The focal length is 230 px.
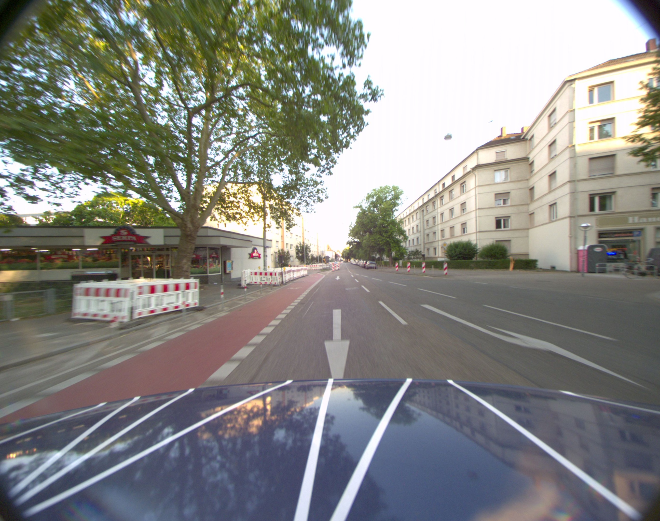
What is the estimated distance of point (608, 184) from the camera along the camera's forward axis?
19.0 metres

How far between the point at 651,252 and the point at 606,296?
14364 millimetres

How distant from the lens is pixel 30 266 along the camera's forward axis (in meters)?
15.3

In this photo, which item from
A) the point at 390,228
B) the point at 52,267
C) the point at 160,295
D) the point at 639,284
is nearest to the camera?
the point at 160,295

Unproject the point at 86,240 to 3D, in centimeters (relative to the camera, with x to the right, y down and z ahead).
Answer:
(-1480, -136, 1402)

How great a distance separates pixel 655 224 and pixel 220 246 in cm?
3312

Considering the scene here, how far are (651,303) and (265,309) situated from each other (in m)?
13.1

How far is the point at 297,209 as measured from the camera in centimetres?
2026

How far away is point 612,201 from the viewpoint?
62.6ft

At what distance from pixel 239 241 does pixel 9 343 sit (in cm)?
1301

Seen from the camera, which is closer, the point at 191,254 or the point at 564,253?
the point at 191,254

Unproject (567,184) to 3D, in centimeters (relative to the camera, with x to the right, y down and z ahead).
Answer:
(2058, -689, 2018)

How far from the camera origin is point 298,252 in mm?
52137

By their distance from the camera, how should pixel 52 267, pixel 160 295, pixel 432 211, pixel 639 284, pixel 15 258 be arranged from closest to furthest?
1. pixel 160 295
2. pixel 639 284
3. pixel 52 267
4. pixel 15 258
5. pixel 432 211

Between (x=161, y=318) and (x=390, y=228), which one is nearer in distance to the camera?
(x=161, y=318)

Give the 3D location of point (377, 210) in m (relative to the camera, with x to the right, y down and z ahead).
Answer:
(9.68, -11.03, 48.10)

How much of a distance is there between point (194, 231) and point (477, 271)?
84.9ft

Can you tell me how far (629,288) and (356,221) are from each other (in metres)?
37.4

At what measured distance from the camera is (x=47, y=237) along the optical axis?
1536 cm

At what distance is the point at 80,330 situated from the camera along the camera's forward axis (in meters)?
6.40

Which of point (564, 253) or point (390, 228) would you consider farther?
point (390, 228)

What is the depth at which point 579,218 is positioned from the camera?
1975 cm

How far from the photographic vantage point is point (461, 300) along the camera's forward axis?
8.84 meters
